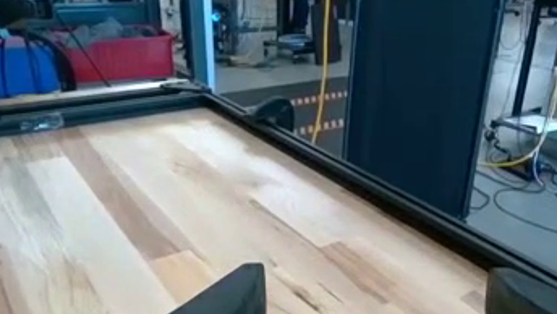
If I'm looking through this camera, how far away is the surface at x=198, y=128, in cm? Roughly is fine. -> 73 cm.
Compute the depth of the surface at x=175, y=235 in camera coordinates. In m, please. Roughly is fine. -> 0.47 m.
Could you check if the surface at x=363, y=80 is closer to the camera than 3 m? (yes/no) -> Yes.
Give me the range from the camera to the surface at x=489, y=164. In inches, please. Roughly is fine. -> 115 in.
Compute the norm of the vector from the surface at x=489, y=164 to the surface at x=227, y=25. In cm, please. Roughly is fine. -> 311 cm.
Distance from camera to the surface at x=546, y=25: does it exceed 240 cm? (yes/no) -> Yes.
